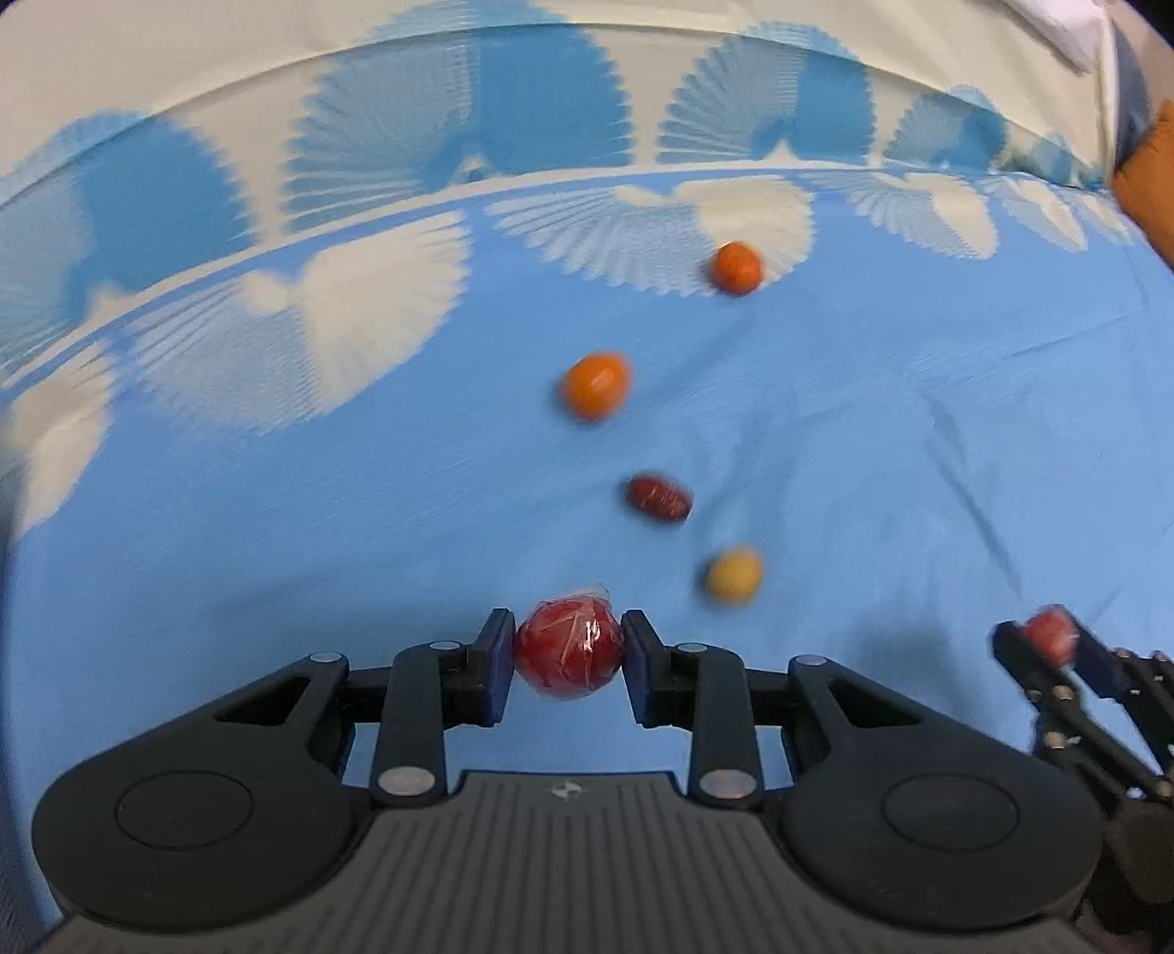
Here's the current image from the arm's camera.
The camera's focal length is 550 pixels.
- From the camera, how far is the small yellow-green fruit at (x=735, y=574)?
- The depth of the small yellow-green fruit at (x=735, y=574) is 24.3 cm.
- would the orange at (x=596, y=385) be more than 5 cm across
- No.
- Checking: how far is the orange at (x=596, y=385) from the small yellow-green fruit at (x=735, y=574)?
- Measured point to point, the orange at (x=596, y=385) and the small yellow-green fruit at (x=735, y=574) are 11.9 cm apart.
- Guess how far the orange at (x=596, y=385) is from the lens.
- Seen from the camera, the orange at (x=596, y=385) lies at a depth of 28.2 cm.
